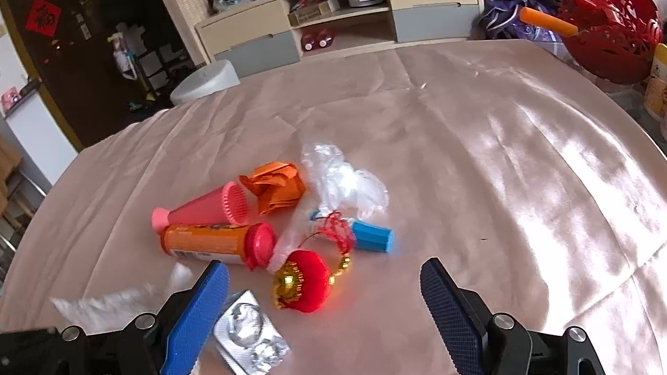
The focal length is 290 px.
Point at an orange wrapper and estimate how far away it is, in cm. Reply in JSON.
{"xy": [277, 184], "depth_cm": 21.9}
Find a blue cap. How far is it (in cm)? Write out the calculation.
Position in the image: (370, 237)
Edge pixels: (353, 233), (392, 240)
Size in pixels = √((392 − 353)² + (240 − 233)²) = 40 px
True size ≈ 2.4 cm
Distance from the camera = focal length × true size ÷ size in pixels = 290 × 2.4 ÷ 40 = 17.4 cm
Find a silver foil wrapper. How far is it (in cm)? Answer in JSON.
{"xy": [248, 343], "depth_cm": 13.4}
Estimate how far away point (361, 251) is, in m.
0.182
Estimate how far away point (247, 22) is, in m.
1.245
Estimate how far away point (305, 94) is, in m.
0.361
